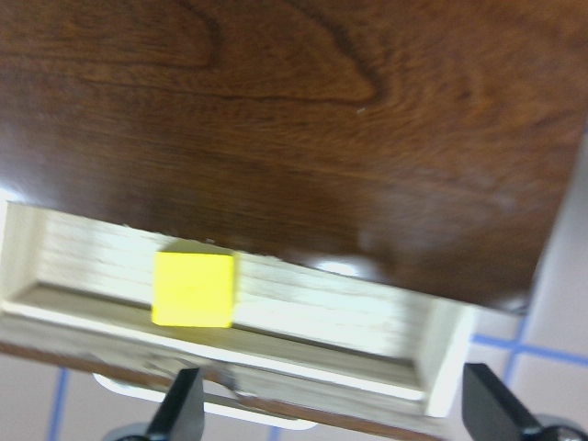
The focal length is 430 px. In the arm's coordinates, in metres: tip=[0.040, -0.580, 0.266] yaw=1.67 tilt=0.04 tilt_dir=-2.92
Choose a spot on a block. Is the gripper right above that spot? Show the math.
Block: pixel (193, 289)
Where the gripper would land: (315, 281)
Offset right in the image ≈ -0.088 m
Offset up in the image ≈ 0.002 m
Image right, in the arm's axes = (cos(yaw), sin(yaw)) = (cos(1.67), sin(1.67)) = (-0.099, 0.995)
Image up, in the arm's axes = (-sin(yaw), cos(yaw)) = (-0.995, -0.099)
Move = offset right * image right + offset up * image up = -0.088 * (-0.099, 0.995) + 0.002 * (-0.995, -0.099) = (0.007, -0.088) m
Target = tip + move = (0.040, -0.580) + (0.007, -0.088) = (0.047, -0.668) m
Distance to move = sqrt(0.007^2 + (-0.088)^2) = 0.088 m
Lined up (within 0.02 m)? 0.088 >= 0.02, so no
